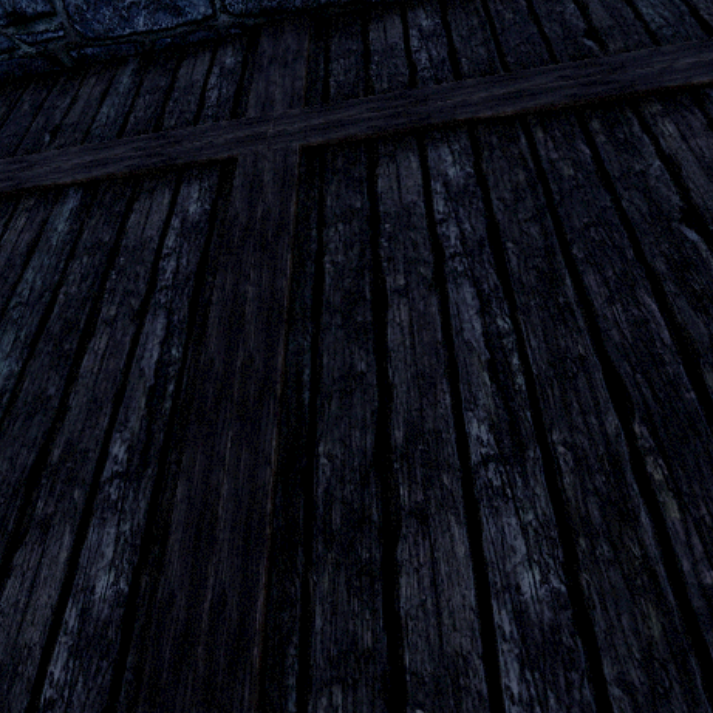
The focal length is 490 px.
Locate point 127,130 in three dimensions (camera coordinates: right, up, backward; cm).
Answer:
(-131, 128, -275)

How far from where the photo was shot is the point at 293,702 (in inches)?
46.6

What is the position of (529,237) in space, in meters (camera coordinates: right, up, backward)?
(0.64, 0.44, -1.91)

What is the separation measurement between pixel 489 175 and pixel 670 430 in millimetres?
1223

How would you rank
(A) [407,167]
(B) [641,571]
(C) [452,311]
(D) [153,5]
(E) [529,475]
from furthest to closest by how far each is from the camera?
(D) [153,5]
(A) [407,167]
(C) [452,311]
(E) [529,475]
(B) [641,571]

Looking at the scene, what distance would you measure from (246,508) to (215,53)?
2.95 metres

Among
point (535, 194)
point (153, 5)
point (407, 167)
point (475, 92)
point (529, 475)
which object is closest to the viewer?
point (529, 475)

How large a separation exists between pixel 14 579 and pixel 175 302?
1094 millimetres

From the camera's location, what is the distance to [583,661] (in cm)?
117

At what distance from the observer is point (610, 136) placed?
7.07 feet

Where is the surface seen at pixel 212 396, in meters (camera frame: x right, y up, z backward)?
(-0.49, -0.14, -1.66)

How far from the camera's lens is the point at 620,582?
1.25 metres

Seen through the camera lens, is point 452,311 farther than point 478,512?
Yes

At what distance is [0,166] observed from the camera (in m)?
2.69

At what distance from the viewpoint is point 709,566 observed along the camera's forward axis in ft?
4.11

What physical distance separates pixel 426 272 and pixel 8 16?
3.34 metres

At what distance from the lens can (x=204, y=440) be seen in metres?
1.57

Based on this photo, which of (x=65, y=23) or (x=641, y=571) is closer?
(x=641, y=571)

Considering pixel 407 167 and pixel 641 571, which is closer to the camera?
pixel 641 571

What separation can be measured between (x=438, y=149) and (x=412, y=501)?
5.26 ft

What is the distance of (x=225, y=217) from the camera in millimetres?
2218

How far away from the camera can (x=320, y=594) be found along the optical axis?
4.30 ft

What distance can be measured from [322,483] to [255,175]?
5.00 ft
